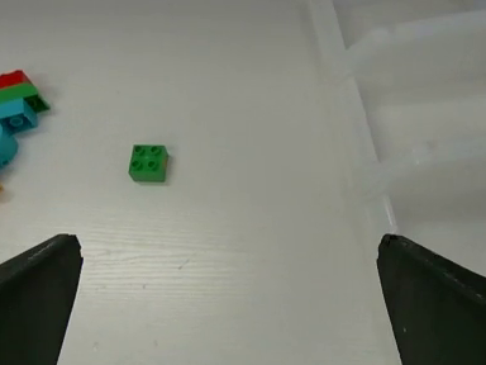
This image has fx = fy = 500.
The distance between the lens and the green lego located at column 149, row 157 is 482 mm.
Measured across, the green lego located at column 149, row 157 comes to 36 mm.
